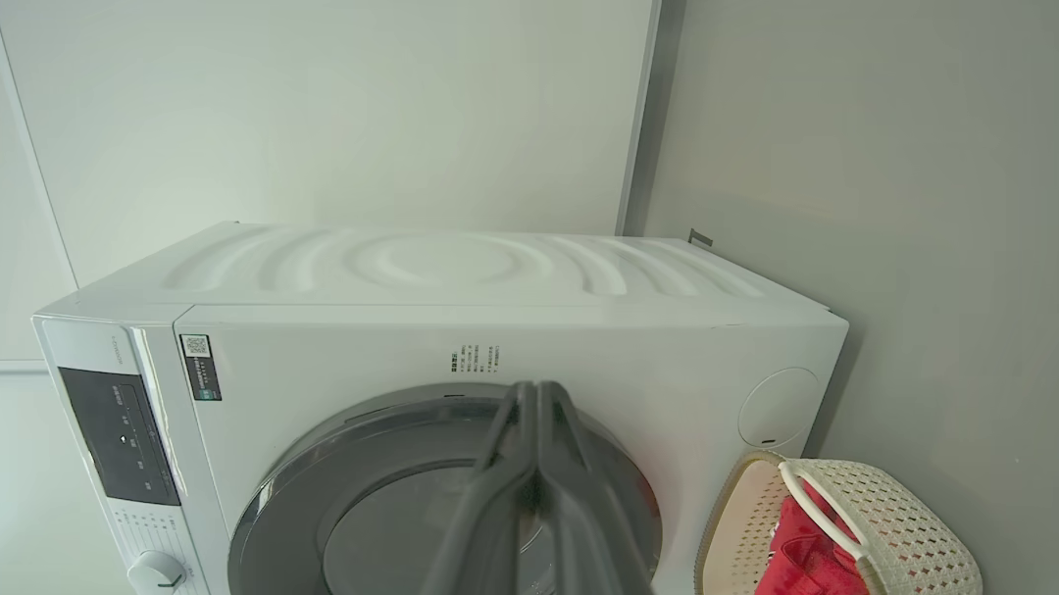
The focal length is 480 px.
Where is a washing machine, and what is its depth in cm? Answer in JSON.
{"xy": [242, 380], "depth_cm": 38.6}
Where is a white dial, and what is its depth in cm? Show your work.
Position in the image: (155, 574)
Edges: (138, 557), (173, 592)
Size in pixels = √((173 - 138)² + (592 - 557)²) = 49 px
Actual size ≈ 4.9 cm
Depth = focal length · actual size / size in pixels = 480 · 4.9 / 49 = 48.0 cm
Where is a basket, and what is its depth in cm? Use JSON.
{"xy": [914, 562], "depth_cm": 35.1}
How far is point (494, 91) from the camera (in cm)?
86.7
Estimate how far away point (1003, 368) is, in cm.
36.8
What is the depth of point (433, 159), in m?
0.909
